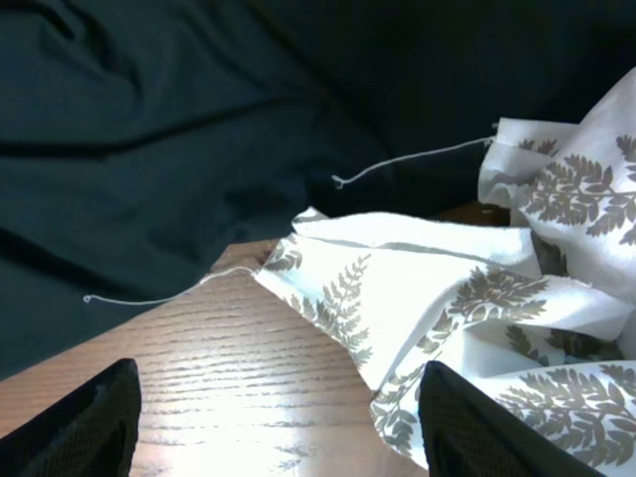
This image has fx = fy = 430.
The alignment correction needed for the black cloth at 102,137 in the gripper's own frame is 10.5 cm left and 2.0 cm up.
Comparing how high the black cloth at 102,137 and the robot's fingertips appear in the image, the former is higher.
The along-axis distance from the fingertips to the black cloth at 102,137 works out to 18.0 cm.
